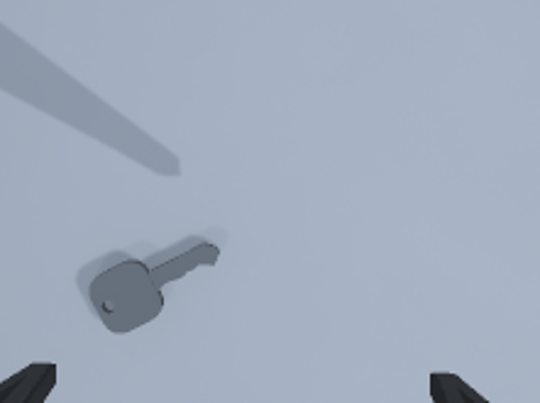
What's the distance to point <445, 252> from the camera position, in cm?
20

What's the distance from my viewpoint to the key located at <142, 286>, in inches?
8

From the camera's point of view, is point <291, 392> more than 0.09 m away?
Yes

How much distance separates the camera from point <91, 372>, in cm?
21

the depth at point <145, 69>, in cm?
20

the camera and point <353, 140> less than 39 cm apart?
Yes

